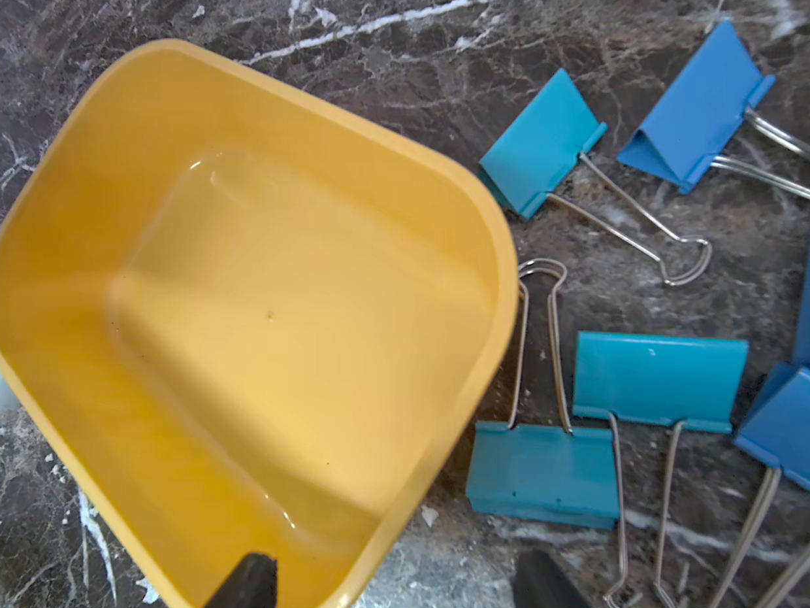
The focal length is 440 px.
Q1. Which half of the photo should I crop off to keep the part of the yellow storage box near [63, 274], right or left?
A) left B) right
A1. B

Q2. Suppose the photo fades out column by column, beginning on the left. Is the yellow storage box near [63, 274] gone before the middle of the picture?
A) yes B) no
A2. A

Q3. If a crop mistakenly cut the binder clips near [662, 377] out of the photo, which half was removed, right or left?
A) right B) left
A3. A

